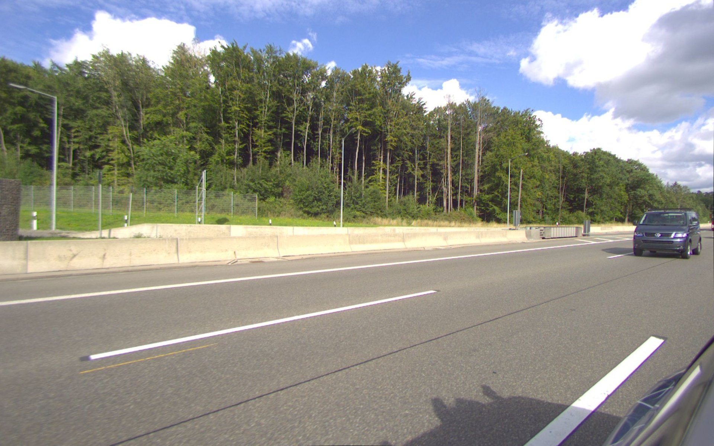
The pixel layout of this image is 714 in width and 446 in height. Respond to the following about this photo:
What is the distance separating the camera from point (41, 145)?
77.9 meters

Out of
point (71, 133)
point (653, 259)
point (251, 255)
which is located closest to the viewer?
point (251, 255)

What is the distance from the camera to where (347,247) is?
15.8 metres

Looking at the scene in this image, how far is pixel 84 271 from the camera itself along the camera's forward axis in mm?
9401

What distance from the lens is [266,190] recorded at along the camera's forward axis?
152 ft

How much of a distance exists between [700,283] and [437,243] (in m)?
11.6

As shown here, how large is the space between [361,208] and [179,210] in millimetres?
20762

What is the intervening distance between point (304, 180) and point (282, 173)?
629cm

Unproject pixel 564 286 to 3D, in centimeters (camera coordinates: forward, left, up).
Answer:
(817, -469, -145)

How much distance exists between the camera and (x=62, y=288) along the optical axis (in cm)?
747

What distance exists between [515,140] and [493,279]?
7072 cm

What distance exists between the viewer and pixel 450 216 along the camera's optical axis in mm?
56126

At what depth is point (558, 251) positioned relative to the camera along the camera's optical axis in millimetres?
17554

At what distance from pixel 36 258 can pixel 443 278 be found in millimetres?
10287

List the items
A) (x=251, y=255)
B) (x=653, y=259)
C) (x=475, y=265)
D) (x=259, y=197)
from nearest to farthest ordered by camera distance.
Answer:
(x=475, y=265)
(x=251, y=255)
(x=653, y=259)
(x=259, y=197)

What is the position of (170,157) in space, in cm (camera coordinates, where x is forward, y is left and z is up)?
(4279, 2104, 679)

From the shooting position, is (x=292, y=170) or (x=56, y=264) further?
(x=292, y=170)

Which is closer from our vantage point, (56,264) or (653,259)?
(56,264)

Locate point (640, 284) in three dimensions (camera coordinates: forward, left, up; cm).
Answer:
(863, -674, -147)

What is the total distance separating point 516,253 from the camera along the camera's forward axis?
16.4m

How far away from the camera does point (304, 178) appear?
4310cm

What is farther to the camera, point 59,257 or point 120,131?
point 120,131

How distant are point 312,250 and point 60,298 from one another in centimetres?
877
